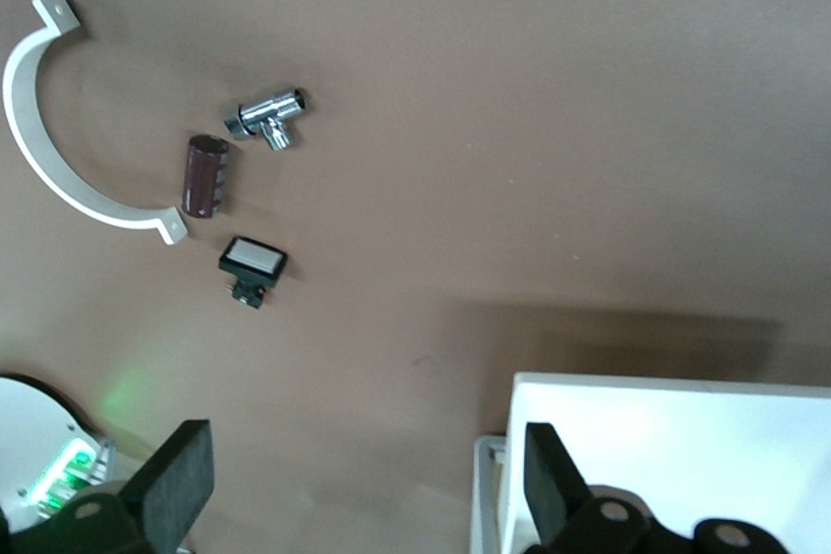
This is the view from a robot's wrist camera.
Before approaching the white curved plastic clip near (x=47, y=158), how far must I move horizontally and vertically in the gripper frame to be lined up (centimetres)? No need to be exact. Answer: 28 centimetres left, 11 centimetres up
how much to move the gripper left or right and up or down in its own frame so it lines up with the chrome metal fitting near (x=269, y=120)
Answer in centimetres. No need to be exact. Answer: 9 centimetres left, 14 centimetres up
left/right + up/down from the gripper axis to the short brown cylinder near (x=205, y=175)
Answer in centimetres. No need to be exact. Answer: 14 centimetres left, 10 centimetres up
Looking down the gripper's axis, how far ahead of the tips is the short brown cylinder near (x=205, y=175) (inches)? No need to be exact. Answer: ~10 inches
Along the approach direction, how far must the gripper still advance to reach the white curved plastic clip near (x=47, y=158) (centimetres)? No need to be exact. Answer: ~28 centimetres
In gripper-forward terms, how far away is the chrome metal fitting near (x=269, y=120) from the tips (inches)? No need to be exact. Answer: ~9 inches
